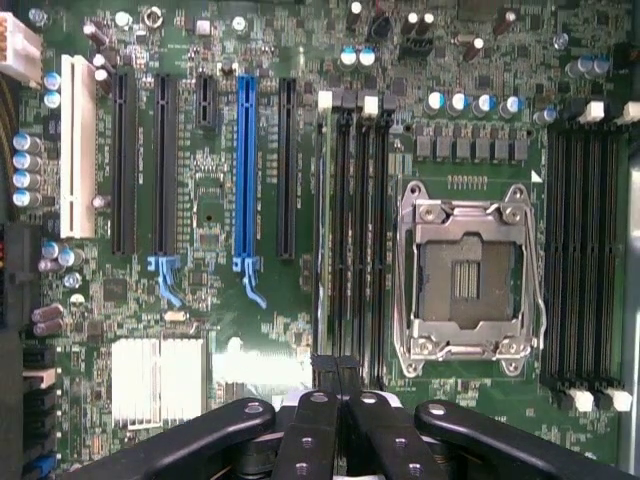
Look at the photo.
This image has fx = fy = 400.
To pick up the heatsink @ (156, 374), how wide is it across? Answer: Looks like 4.4 centimeters.
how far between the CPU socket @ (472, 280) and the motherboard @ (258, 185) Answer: I'd say 12.3 centimeters.
